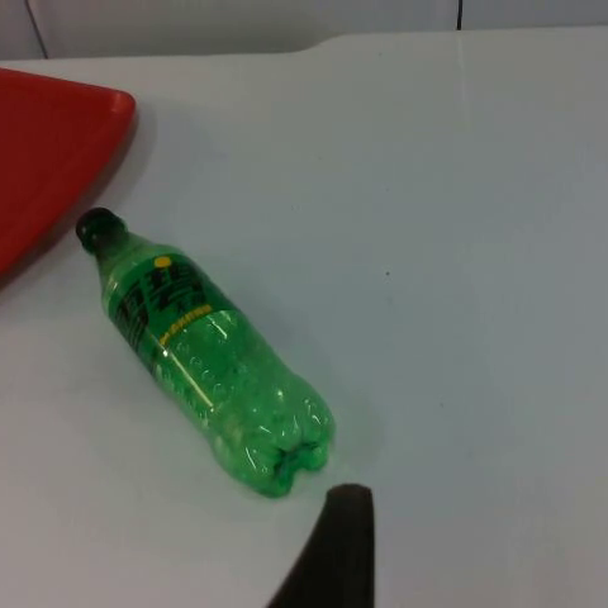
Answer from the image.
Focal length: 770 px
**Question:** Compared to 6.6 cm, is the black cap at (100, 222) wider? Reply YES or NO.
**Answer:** NO

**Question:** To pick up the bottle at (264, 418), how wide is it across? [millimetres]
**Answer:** 62 mm

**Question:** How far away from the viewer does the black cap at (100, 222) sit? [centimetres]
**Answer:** 52.0 cm

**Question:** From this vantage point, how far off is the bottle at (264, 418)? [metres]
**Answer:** 0.410 m

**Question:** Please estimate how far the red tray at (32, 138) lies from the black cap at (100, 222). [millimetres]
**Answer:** 168 mm

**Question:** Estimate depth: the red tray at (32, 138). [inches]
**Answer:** 25.0 in

